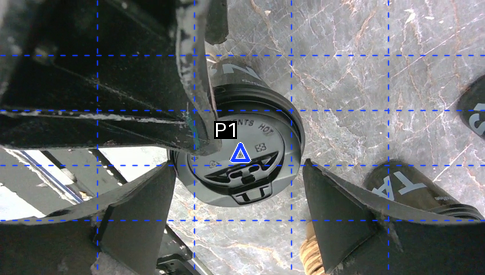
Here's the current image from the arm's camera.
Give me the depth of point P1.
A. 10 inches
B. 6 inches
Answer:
B
